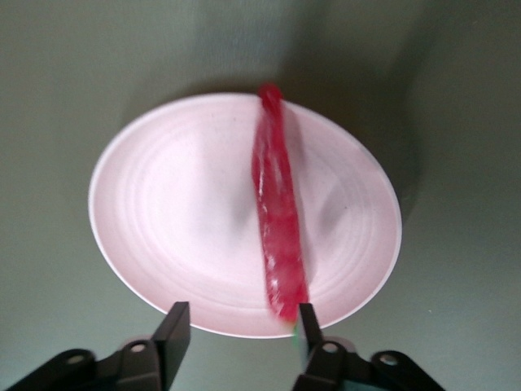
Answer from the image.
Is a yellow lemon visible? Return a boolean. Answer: false
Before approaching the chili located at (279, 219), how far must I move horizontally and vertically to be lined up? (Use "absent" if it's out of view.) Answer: right: 2.0 centimetres, up: 4.7 centimetres
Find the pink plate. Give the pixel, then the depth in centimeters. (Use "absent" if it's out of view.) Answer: (179, 228), 22.7 centimetres
